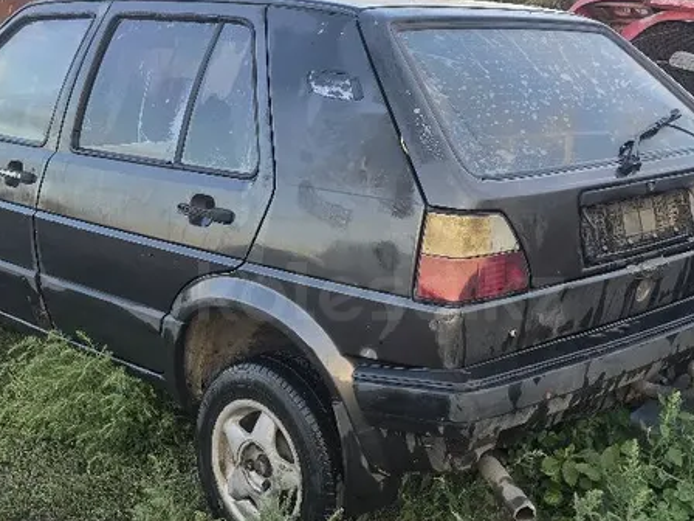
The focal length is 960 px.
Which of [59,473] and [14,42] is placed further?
[14,42]

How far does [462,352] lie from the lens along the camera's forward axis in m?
2.57

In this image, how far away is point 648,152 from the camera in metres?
3.16

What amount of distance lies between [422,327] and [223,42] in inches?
51.5

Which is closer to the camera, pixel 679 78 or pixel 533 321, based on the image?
pixel 533 321

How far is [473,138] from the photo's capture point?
2.78 m

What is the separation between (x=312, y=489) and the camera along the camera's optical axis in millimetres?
2881

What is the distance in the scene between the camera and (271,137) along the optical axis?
2.97 meters

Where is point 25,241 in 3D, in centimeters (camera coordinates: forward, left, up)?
(388, 128, 8)

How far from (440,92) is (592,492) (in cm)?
127

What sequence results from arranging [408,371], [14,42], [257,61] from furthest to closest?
[14,42] → [257,61] → [408,371]

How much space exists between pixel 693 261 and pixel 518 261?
2.75 feet

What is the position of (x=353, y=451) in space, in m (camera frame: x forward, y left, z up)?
(2.78, -0.02, -0.56)

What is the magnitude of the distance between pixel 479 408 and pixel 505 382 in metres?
0.11

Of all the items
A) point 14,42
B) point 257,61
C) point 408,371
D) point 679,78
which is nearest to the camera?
point 408,371

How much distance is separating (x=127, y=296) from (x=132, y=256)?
171 millimetres

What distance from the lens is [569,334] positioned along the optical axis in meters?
2.81

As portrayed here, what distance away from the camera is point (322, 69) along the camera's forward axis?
115 inches

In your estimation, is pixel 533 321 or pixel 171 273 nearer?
pixel 533 321

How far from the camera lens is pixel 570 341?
2809 millimetres

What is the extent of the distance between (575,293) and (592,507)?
2.13 ft

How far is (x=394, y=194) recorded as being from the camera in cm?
264

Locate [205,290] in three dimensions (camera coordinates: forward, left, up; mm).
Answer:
(3096, 452, -97)
